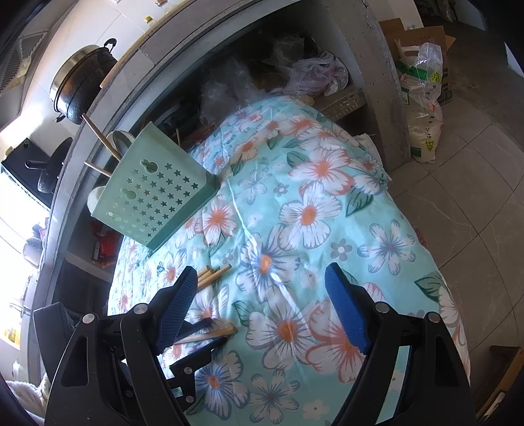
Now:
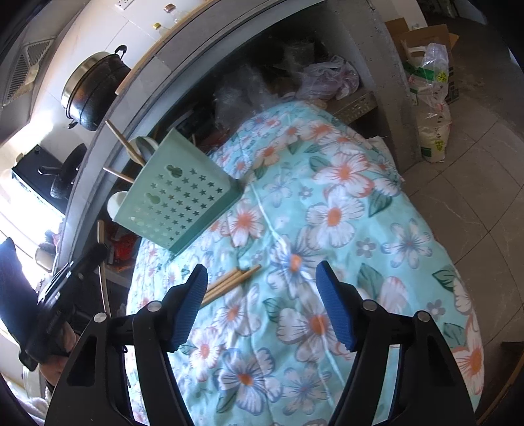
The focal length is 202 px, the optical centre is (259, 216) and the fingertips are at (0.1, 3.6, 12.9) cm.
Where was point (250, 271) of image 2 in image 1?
[220, 271]
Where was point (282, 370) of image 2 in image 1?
[249, 375]
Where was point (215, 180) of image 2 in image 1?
[190, 176]
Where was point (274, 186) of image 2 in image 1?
[249, 182]
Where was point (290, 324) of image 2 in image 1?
[259, 329]
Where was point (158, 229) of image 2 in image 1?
[135, 225]
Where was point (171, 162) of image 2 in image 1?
[146, 157]
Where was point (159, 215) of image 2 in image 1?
[136, 211]
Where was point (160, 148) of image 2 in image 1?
[135, 143]
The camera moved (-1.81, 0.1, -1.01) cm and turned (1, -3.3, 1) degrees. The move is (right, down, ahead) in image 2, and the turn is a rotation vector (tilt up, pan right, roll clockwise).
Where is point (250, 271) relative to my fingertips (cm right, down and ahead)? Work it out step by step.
In image 1: (220, 271)
Lens distortion: too large to triangulate
Estimated depth ≈ 21.0 cm
Right of the camera ≈ -1.0 cm
Down from the camera ≈ 5.9 cm
Offset = (right, down, depth) - fingertips = (-1.0, 5.9, 21.0) - (0.1, 3.6, 12.9) = (-1.1, 2.3, 8.1) cm
Between the fingers? no
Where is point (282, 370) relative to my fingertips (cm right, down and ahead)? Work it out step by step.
In image 1: (249, 375)
Lens distortion: too large to triangulate
Estimated depth ≈ 13.5 cm
Right of the camera ≈ 2.0 cm
Down from the camera ≈ 13.1 cm
Offset = (right, down, depth) - fingertips = (2.0, 13.1, 13.5) - (0.1, 3.6, 12.9) = (1.9, 9.5, 0.6) cm
Between the fingers? no
